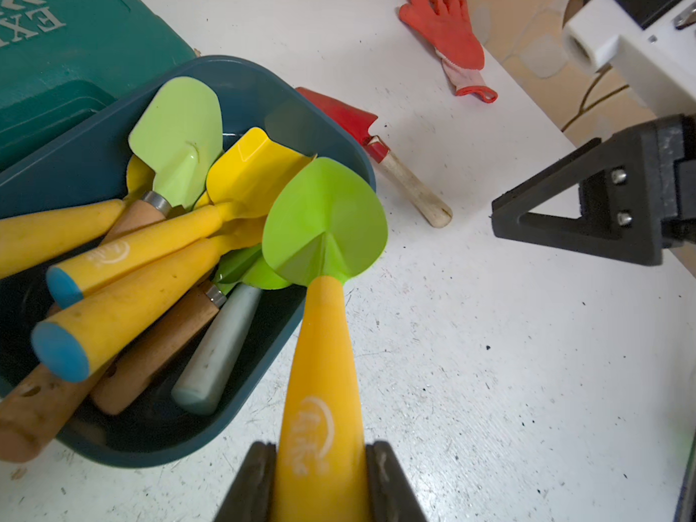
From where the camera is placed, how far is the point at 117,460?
0.435 ft

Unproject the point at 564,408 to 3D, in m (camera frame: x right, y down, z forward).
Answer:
(0.200, 0.129, 0.327)

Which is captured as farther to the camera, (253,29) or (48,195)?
(253,29)

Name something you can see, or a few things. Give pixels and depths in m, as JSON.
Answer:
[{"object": "dark teal plastic storage box", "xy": [153, 450], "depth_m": 0.141}]

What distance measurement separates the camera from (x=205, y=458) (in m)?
0.199

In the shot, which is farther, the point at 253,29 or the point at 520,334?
the point at 253,29

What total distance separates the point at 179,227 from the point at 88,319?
0.083m

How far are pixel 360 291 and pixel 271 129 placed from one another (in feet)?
0.498

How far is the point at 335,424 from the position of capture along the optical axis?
8.0cm

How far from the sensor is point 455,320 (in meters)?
0.319

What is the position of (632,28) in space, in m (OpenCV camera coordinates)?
(0.153, -0.118, 0.199)

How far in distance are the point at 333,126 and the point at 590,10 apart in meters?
0.164

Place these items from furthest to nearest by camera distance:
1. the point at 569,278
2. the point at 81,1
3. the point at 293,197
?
the point at 569,278, the point at 81,1, the point at 293,197

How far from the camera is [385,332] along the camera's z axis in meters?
0.285

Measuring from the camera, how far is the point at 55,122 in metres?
0.211

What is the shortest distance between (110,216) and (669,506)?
51.5 cm

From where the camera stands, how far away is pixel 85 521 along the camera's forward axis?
0.166 m

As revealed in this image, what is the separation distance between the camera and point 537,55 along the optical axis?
0.585m
